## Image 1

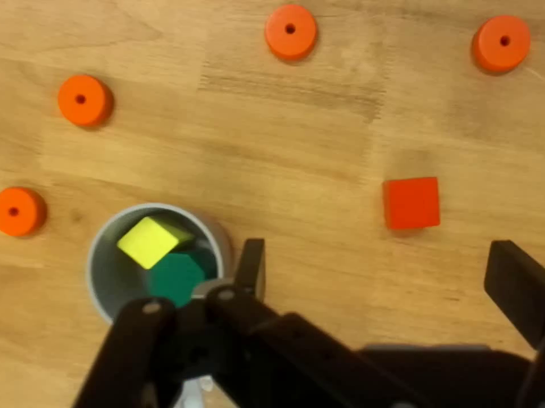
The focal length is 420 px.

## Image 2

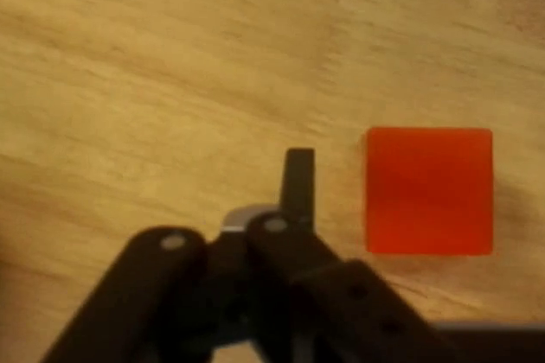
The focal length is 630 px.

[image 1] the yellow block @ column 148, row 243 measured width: 3.4 cm.
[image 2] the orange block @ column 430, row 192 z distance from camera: 16.3 cm.
